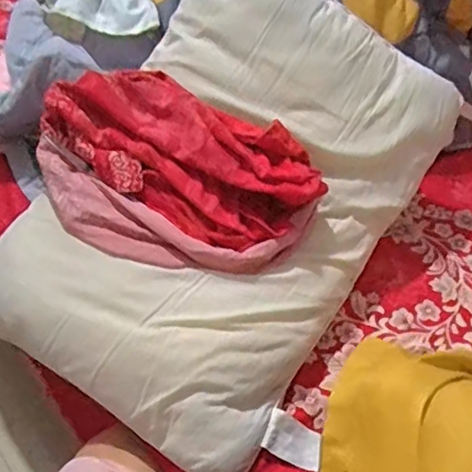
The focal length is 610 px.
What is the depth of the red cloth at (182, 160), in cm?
76.2
